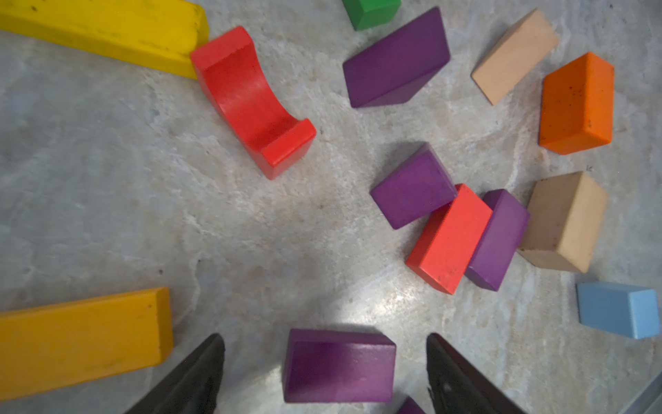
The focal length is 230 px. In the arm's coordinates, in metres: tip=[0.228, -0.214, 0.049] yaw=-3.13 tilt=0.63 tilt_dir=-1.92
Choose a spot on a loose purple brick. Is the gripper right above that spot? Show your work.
Loose purple brick: pixel (340, 365)
Going straight down, the gripper lands at: (310, 313)
Error right in the image: about 0.014 m
Error up in the image: about -0.021 m
Image right, in the arm's axes = (cos(yaw), sin(yaw)) = (cos(-3.13), sin(-3.13)) = (-1.000, -0.012)
Image up, in the arm's axes = (-sin(yaw), cos(yaw)) = (0.012, -1.000)
Move = error right * image right + error up * image up = 0.014 * (-1.000, -0.012) + (-0.021) * (0.012, -1.000) = (-0.014, 0.021) m
Target = tip + move = (0.228, -0.214) + (-0.014, 0.021) = (0.214, -0.193) m
Distance to move = sqrt((-0.014)^2 + 0.021^2) = 0.025 m
Lined up (within 0.02 m)? 0.025 >= 0.02, so no
